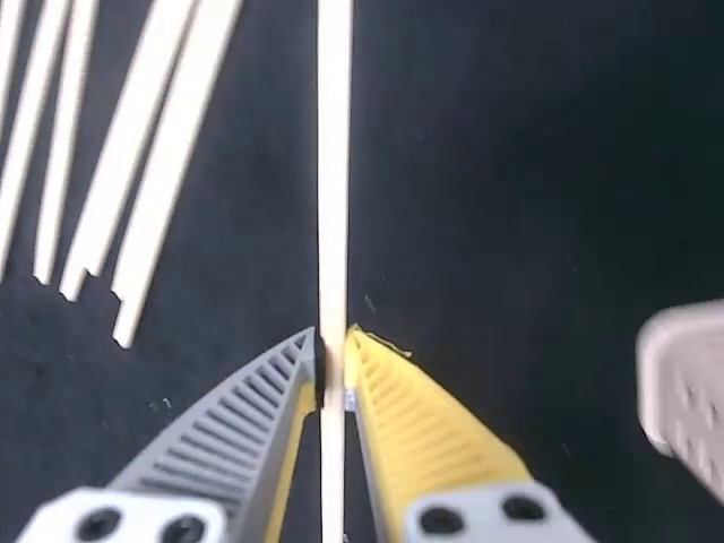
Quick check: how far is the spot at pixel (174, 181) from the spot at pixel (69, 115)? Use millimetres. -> 51 mm
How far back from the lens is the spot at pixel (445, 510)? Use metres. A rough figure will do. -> 0.08 m
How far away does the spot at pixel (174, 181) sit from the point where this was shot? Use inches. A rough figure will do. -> 9 in
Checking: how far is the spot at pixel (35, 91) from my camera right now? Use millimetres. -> 218 mm
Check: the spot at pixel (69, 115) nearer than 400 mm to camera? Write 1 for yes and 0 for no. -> 1
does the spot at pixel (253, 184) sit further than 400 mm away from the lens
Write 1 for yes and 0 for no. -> 0
